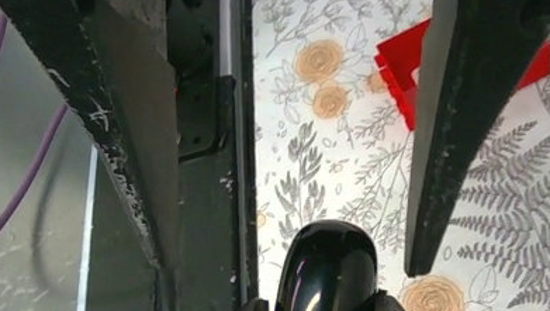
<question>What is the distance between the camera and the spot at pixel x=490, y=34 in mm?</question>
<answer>113 millimetres</answer>
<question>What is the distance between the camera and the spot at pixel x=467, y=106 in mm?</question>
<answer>125 millimetres</answer>
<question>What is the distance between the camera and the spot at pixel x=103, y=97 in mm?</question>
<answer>133 millimetres</answer>
